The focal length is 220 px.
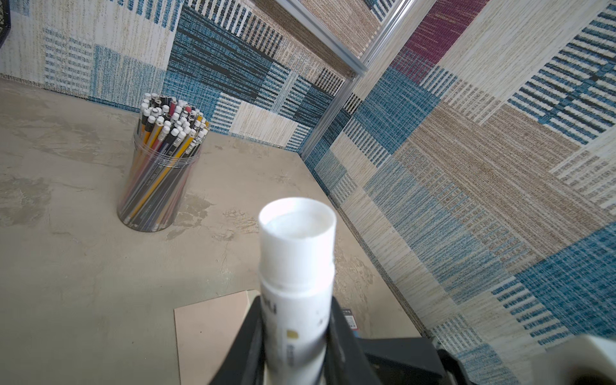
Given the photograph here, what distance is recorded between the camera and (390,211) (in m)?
0.692

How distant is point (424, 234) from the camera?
0.617 metres

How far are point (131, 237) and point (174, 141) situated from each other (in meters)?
0.172

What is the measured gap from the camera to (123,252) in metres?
0.306

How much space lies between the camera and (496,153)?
1.692 feet

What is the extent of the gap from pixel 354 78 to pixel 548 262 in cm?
70.5

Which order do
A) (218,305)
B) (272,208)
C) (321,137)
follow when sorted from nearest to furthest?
(272,208), (218,305), (321,137)

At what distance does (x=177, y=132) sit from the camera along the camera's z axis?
256mm

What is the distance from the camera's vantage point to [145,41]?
47.3cm

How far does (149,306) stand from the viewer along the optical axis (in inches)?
11.08

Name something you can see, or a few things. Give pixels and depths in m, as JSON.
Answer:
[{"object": "white glue stick", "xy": [297, 266], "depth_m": 0.059}, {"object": "peach-tan envelope", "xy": [210, 329], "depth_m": 0.302}]

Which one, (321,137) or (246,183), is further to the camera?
(321,137)

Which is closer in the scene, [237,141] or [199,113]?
[199,113]

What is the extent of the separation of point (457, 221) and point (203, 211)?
24.59 inches

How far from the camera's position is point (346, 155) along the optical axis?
2.700ft

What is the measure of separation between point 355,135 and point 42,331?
2.683ft

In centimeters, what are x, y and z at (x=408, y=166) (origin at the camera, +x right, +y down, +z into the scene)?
(34.6, -5.7, 66.1)

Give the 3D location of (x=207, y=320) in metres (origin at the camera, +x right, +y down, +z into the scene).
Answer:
(-0.125, 0.179, 0.308)
